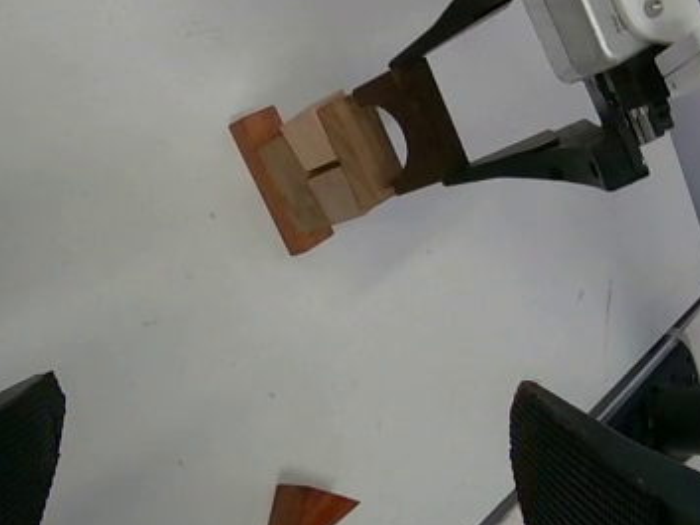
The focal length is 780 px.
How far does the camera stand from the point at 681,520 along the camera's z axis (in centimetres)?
8.2

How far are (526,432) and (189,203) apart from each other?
33.9 cm

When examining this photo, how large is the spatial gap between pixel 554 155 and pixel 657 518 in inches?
10.83

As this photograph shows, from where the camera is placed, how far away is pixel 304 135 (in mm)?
434

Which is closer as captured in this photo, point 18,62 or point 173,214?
point 18,62

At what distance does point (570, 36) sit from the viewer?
25.4 centimetres

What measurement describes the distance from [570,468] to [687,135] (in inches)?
34.75

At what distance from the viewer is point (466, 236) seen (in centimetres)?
60.7

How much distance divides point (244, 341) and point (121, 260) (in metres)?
0.088

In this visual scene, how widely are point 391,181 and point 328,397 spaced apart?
0.154 meters

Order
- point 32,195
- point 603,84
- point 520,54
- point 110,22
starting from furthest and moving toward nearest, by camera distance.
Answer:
1. point 520,54
2. point 110,22
3. point 32,195
4. point 603,84

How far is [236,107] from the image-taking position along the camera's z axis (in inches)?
18.90

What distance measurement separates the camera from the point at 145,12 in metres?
0.448

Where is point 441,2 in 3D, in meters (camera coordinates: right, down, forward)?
(0.072, -0.207, 0.635)

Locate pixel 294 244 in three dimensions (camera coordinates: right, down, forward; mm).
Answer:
(-35, -11, 484)

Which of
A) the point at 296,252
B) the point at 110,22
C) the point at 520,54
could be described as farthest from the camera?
the point at 520,54

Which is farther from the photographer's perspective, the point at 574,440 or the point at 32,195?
the point at 32,195

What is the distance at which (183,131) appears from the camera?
450 mm

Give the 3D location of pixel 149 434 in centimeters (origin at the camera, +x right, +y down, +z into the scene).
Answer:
(-10.6, 9.2, 40.3)

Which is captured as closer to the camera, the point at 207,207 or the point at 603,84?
the point at 603,84

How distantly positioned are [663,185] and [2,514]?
2.715 ft

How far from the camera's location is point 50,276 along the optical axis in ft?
1.255

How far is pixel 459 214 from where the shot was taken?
60.5cm
